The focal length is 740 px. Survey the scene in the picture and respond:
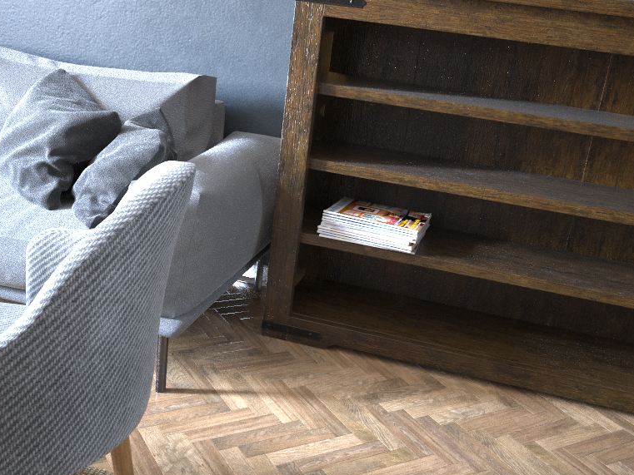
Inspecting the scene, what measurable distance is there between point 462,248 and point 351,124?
0.58 meters

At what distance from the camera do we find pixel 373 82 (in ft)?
7.77

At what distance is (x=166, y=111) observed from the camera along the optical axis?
241cm

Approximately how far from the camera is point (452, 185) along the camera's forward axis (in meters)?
2.19

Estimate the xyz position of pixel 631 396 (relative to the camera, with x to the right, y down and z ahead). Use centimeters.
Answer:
(93, 47, 219)

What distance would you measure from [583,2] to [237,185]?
1.05 m

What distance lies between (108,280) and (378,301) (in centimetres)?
165

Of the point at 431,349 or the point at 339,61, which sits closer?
the point at 431,349

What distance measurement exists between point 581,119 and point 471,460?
39.1 inches

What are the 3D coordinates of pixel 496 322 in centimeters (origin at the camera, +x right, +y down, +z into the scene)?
(62, 29, 256)

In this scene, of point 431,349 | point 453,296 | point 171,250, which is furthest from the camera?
point 453,296

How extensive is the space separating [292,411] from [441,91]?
1.11m

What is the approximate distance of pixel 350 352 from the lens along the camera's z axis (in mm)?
2416

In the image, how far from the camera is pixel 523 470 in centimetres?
190

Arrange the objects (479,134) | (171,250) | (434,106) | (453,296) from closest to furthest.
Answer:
1. (171,250)
2. (434,106)
3. (479,134)
4. (453,296)

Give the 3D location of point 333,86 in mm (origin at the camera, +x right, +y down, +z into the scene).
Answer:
(49, -448, 2194)

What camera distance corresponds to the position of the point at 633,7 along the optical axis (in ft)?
6.11

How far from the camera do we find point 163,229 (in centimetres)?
112

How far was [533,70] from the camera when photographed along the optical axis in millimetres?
2364

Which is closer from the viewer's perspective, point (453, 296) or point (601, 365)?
point (601, 365)

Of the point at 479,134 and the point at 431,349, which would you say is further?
the point at 479,134

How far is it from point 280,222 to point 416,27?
2.36ft

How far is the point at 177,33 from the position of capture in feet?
8.81
